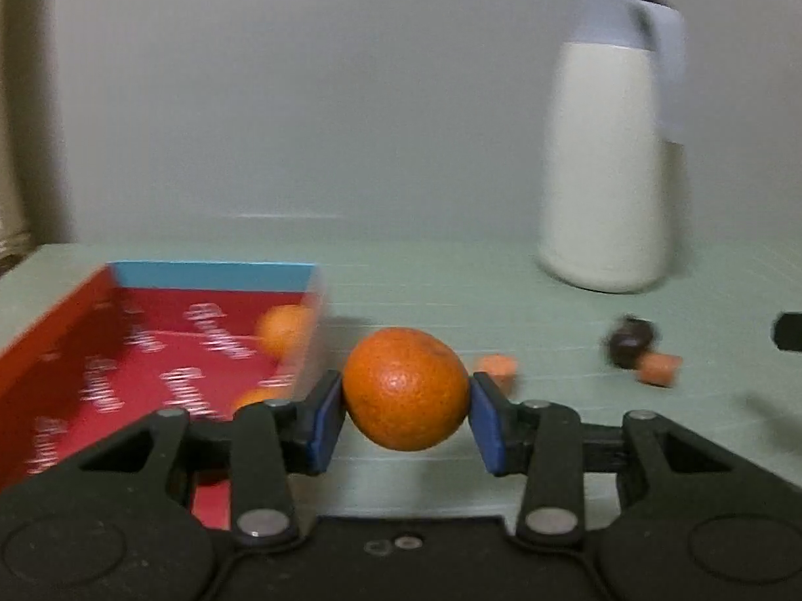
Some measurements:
1. From this photo, how wide is the orange tangerine, in inches?
Approx. 1.4 inches.
2. At what distance from the camera does the grey lid appear, in inches?
Approx. 13.1 inches.
3. What's the range from the camera to the orange tangerine, in inches?
Approx. 5.1 inches.
4. What distance is the red box from the camera at, in inches?
Approx. 9.6 inches.
